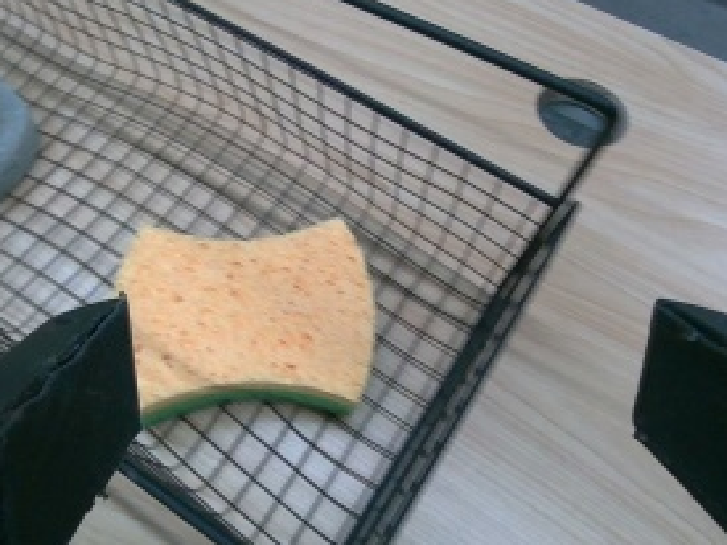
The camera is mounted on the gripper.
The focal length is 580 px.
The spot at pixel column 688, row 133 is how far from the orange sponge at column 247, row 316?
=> ~25.5 cm
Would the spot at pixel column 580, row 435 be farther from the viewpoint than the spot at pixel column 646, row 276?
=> No
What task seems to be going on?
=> The gripper seems to be either picking up a sponge from a wire basket or placing it there.
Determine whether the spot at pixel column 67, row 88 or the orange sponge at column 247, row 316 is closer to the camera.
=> The orange sponge at column 247, row 316
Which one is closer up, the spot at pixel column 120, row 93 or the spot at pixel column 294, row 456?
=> The spot at pixel column 294, row 456
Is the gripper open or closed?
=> The gripper is open.
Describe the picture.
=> Two dark gripper fingers are held over a black wire basket on a light wood-grain surface, with a pale orange and green sponge in the basket and part of a grey object at the left edge.
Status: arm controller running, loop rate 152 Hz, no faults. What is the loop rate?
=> The loop rate is 152 Hz.
